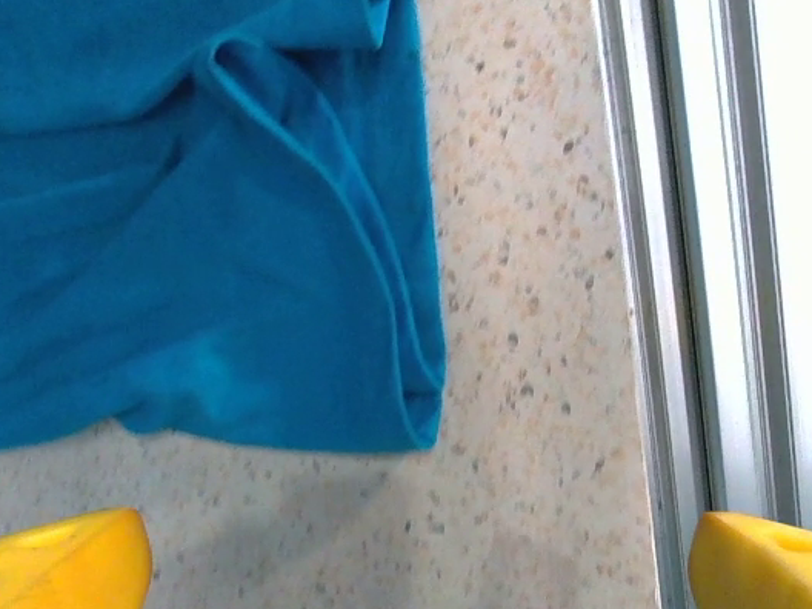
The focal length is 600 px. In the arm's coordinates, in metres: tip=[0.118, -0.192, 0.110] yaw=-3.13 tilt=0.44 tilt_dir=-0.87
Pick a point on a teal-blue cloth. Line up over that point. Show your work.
Teal-blue cloth: pixel (177, 226)
Where the gripper would land: (510, 393)
Error right in the image: about -0.107 m
Error up in the image: about 0.052 m
Image right, in the arm's axes = (cos(yaw), sin(yaw)) = (cos(-3.13), sin(-3.13)) = (-1.000, -0.012)
Image up, in the arm's axes = (-sin(yaw), cos(yaw)) = (0.012, -1.000)
Move = error right * image right + error up * image up = -0.107 * (-1.000, -0.012) + 0.052 * (0.012, -1.000) = (0.108, -0.051) m
New position = tip + move = (0.118, -0.192) + (0.108, -0.051) = (0.226, -0.243) m
Distance to move = sqrt(0.108^2 + (-0.051)^2) = 0.119 m
Already lined up (within 0.02 m)? 0.119 >= 0.02, so no
